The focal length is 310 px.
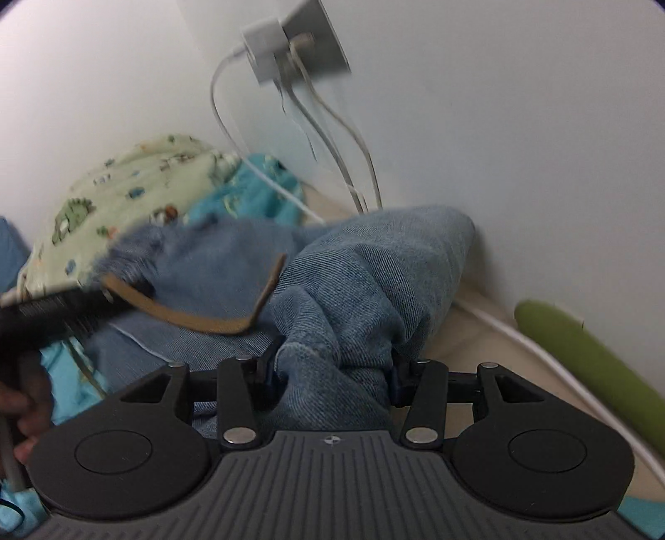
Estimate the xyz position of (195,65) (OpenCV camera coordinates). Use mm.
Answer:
(-555, -824, 954)

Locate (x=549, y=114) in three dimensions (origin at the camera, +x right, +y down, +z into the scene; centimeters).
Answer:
(10.6, -7.7, 11.0)

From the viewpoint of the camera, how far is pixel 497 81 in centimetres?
12.6

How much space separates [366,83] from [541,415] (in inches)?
10.61

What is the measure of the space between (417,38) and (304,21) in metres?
0.166

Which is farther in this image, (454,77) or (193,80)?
(193,80)

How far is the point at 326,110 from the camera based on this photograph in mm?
331

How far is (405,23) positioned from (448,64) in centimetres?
4.3

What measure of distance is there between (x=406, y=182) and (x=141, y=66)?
1.259m

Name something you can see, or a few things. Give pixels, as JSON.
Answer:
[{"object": "green cylinder", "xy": [589, 357]}, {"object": "drawstring", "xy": [199, 318]}]

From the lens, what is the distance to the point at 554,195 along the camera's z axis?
13.5 centimetres

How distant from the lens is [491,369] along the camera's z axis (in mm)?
85

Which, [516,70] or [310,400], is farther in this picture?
[516,70]

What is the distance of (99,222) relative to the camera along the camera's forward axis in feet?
1.968

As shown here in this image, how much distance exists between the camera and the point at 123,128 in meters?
0.941

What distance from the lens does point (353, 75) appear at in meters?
0.243

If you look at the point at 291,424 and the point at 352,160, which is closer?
the point at 291,424

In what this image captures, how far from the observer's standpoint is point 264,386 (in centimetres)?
9.0
